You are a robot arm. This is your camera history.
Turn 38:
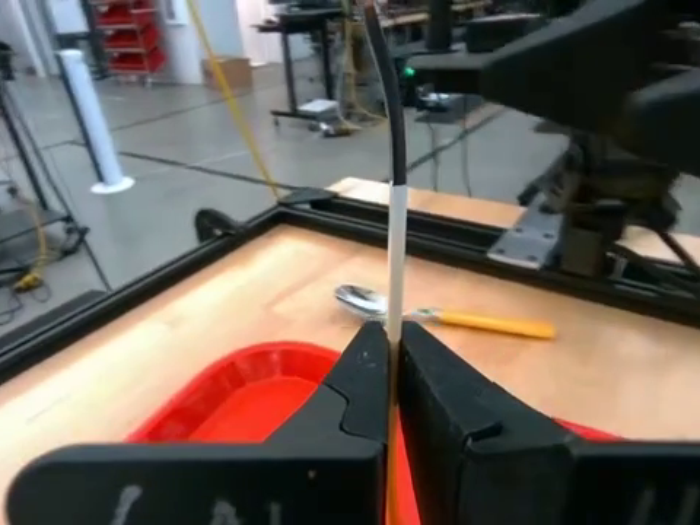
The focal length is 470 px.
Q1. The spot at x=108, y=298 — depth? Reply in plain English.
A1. Its depth is about 0.47 meters.

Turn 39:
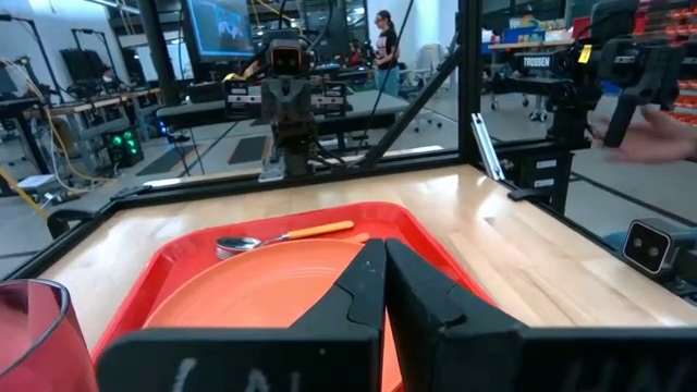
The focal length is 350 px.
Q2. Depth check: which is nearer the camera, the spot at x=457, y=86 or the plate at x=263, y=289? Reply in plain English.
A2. The nearer one is the plate at x=263, y=289.

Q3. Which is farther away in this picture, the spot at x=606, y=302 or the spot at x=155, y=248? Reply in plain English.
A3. The spot at x=155, y=248 is the farther one.

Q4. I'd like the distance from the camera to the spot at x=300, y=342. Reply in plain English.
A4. The depth is 0.04 meters.

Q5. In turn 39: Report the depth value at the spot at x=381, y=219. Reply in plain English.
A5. It's roughly 0.54 meters from the lens.

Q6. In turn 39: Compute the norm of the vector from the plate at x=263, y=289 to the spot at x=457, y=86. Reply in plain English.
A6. Straight line: 0.56 meters.

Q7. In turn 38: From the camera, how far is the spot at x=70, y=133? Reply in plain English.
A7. Roughly 4.31 meters.

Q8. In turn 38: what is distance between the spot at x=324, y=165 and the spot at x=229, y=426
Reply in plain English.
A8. I get 3.41 meters.

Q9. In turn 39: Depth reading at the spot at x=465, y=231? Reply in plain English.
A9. Its depth is about 0.49 meters.

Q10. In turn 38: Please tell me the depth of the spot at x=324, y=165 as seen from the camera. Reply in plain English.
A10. I'd estimate 3.63 meters.

